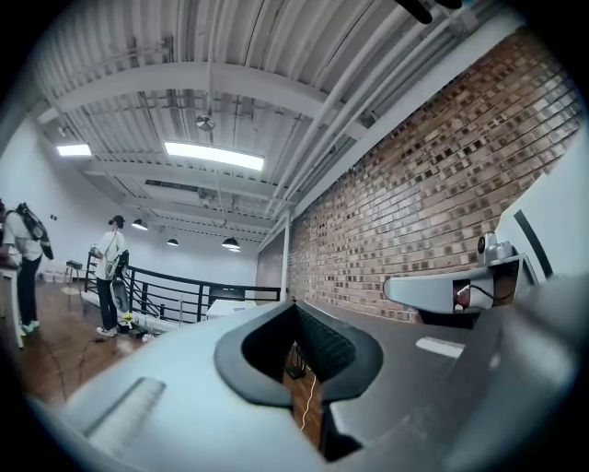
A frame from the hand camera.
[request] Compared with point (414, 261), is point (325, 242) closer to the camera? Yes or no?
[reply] No
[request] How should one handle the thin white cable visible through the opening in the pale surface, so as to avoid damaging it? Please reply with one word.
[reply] Gently
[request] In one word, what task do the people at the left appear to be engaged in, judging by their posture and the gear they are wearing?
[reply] Unclear
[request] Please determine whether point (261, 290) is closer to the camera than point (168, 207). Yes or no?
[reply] Yes
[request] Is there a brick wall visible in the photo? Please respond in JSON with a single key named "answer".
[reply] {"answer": "yes"}
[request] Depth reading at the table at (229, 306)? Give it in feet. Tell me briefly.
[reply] Somewhere near 5.3 ft.
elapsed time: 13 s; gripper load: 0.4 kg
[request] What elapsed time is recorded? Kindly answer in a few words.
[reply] 13 seconds
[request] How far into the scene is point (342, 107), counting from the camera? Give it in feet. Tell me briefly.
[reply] 3.4 ft from the camera.
